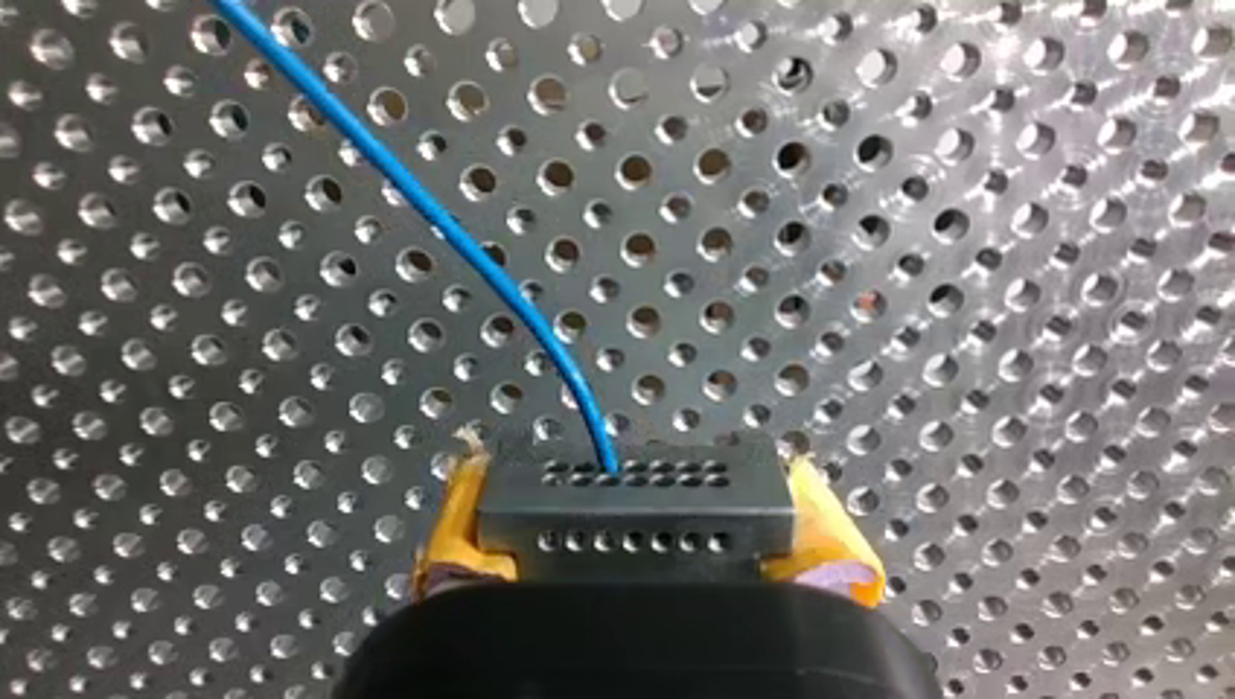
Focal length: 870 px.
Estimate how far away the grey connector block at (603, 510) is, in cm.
11.2
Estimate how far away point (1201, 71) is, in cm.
21.2
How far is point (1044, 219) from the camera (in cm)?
22.7
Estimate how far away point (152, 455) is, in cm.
25.3
